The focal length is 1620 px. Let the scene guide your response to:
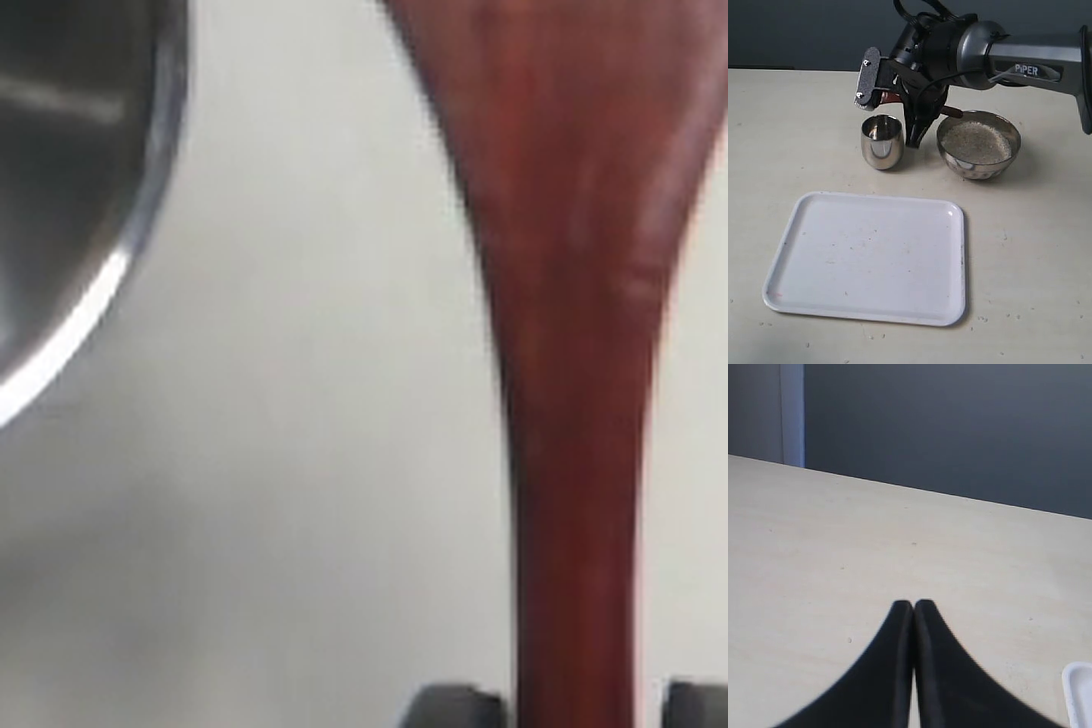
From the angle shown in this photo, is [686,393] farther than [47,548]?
Yes

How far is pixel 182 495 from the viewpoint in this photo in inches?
8.11

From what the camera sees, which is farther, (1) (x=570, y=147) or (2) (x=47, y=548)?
(2) (x=47, y=548)

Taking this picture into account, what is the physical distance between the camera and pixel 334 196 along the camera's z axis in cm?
20.9

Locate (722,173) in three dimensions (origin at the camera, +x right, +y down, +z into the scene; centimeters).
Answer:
(5.4, -2.9, 24.3)

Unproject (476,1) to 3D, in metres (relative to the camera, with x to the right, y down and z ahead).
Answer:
(0.006, -0.020, 0.089)

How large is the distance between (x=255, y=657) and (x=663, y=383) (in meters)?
0.075

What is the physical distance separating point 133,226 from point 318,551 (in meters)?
0.110

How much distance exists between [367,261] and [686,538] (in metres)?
0.076

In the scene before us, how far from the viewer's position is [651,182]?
0.091 meters

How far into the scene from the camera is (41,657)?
0.658 feet

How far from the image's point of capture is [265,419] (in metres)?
0.210

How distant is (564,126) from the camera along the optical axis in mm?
90

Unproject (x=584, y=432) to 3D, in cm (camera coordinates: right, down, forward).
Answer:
(1.3, 0.4, 9.4)

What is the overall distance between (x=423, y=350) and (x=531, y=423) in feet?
0.416

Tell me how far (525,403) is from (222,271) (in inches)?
4.46

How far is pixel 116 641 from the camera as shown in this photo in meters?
0.205

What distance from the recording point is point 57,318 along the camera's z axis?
113 mm

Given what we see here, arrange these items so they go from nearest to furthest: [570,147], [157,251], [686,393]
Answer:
[570,147] → [157,251] → [686,393]

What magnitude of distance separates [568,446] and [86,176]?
42 millimetres

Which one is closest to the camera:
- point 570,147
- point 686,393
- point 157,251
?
point 570,147

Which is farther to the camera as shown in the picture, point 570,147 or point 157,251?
point 157,251

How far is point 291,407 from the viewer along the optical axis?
212mm
